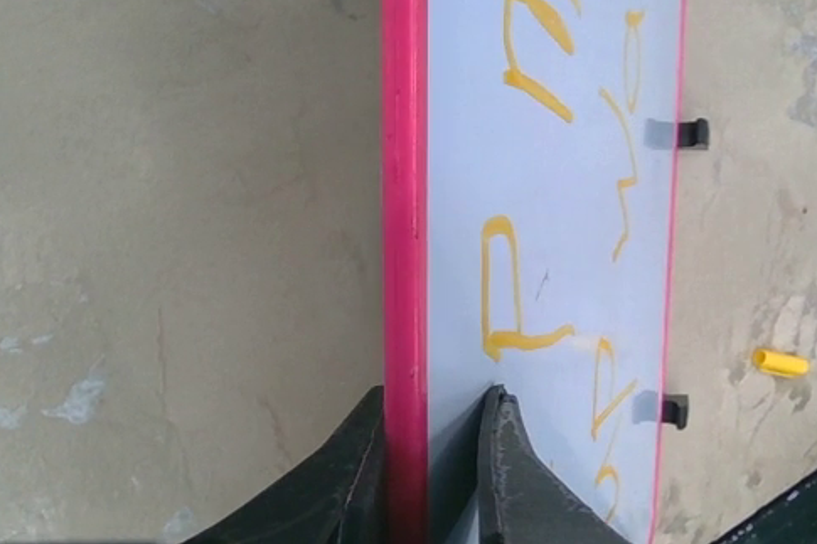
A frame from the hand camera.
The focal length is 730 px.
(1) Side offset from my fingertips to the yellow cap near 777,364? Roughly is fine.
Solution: 20 centimeters to the right
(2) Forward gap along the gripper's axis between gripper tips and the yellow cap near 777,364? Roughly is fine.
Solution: about 19 centimeters
